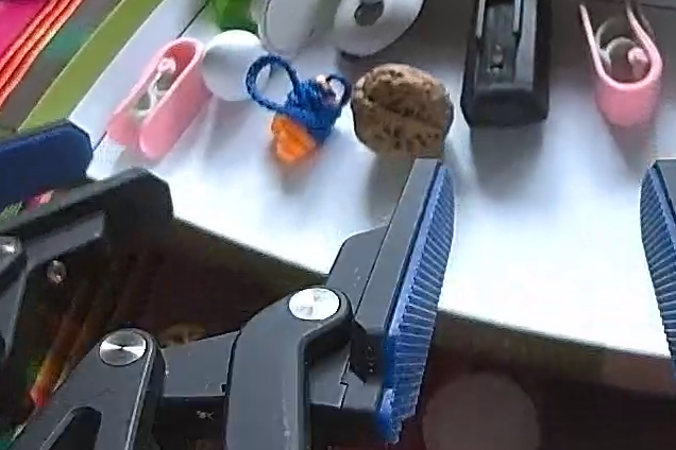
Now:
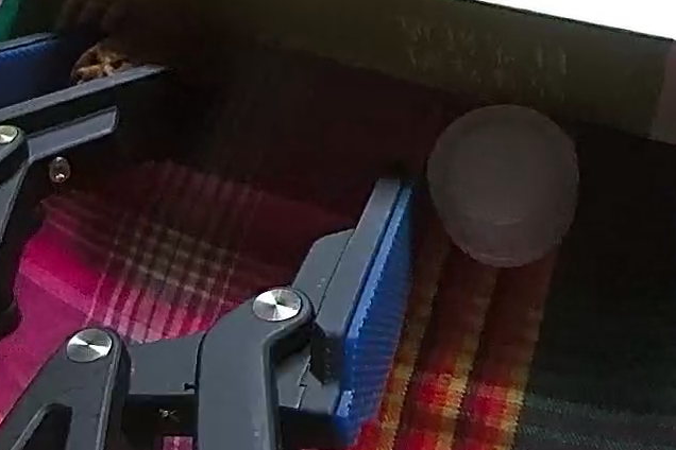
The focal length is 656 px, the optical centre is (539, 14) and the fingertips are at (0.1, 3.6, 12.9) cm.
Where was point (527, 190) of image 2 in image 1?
[497, 435]
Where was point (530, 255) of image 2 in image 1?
out of view
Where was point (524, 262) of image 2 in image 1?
out of view
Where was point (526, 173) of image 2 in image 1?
[496, 421]
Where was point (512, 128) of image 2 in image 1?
[484, 388]
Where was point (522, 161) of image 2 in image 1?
[493, 412]
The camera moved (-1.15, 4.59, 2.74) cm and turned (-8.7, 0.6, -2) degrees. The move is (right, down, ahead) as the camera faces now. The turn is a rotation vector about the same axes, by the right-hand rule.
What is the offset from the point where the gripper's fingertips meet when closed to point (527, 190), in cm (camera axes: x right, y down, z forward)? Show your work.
Match in image 1: (497, 435)
Lens distortion: too large to triangulate
Estimated depth: about 11.0 cm
Right of the camera = (x - centre x) * depth / focal length = (527 - 539) * 11.0 / 656 = -0.2 cm
Down from the camera = (y - centre y) * depth / focal length = (190 - 14) * 11.0 / 656 = 3.0 cm
Offset = (right, down, depth) - fingertips = (-0.2, 3.0, 11.0) - (0.1, 3.6, 12.9) = (-0.3, -0.6, -1.9) cm
Would the fingertips close on that exact spot? maybe
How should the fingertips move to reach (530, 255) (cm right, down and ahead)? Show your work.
Match in image 1: out of view, so can't triangulate
Estimated depth: about 11.0 cm
Right of the camera: about -0.2 cm
Down from the camera: about 4.2 cm
Offset = (right, down, depth) - fingertips = (-0.2, 4.2, 11.0) - (0.1, 3.6, 12.9) = (-0.3, 0.6, -1.9) cm
Would the fingertips close on that exact spot? yes
